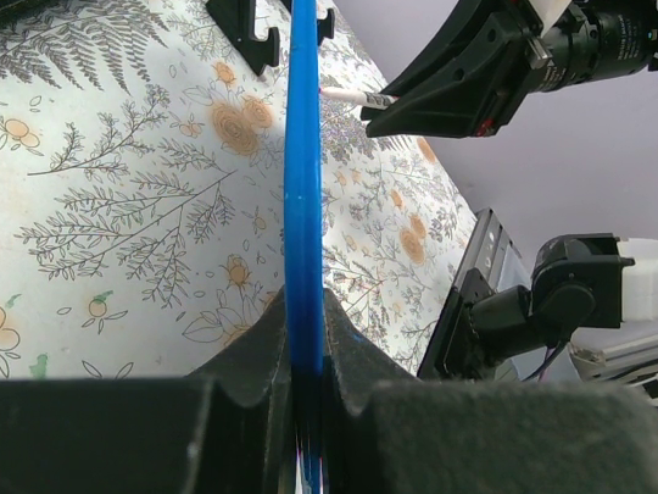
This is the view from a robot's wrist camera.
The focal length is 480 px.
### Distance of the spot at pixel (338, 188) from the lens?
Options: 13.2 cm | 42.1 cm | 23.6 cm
42.1 cm

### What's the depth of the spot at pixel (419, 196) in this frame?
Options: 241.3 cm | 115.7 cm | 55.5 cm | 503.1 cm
55.5 cm

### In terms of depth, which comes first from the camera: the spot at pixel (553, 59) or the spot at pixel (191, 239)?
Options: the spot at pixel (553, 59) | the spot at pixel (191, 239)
the spot at pixel (191, 239)

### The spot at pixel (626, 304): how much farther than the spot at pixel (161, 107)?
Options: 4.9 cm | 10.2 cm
10.2 cm

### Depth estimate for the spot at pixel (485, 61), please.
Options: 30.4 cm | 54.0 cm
30.4 cm

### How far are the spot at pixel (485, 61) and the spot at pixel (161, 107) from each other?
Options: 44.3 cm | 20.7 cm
20.7 cm

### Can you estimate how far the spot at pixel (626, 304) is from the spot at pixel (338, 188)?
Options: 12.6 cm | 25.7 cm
25.7 cm

